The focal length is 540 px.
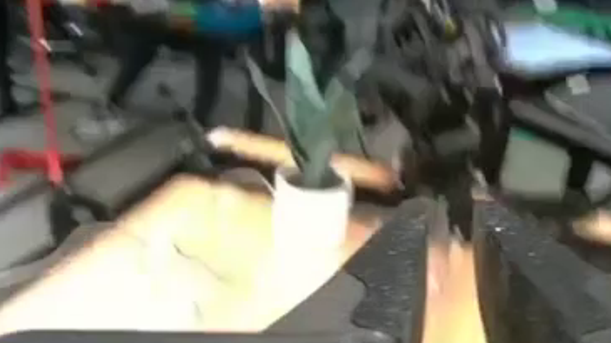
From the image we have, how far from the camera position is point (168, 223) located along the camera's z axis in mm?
761

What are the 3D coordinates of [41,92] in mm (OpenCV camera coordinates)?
(-1556, -483, 3505)

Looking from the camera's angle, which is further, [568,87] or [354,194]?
[568,87]

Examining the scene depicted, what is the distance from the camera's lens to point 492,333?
0.089m

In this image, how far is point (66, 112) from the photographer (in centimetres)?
331.7

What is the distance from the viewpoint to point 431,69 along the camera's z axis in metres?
0.541

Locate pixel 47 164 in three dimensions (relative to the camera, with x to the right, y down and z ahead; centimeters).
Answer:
(-116.3, -4.0, 271.8)

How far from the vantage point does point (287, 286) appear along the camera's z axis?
0.654 meters

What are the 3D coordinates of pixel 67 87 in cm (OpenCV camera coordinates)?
(-146.1, -53.5, 363.8)

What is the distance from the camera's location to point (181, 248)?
0.713 meters

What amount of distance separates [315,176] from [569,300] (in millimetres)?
635

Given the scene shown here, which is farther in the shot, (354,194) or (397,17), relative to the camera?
(354,194)

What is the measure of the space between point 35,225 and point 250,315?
1980 mm

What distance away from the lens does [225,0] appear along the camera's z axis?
236.3 centimetres

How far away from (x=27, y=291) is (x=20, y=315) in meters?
0.038

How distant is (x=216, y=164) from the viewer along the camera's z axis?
901mm

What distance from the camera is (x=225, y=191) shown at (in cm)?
84.5

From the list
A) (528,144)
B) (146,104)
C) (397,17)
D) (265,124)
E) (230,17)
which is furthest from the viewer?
(146,104)

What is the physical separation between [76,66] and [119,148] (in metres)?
1.222

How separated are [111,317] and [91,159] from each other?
2.371 m

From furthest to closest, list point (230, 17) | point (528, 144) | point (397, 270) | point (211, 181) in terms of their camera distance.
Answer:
point (230, 17) → point (528, 144) → point (211, 181) → point (397, 270)

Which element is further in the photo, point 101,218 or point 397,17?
point 101,218

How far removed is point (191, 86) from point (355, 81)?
296.3 cm
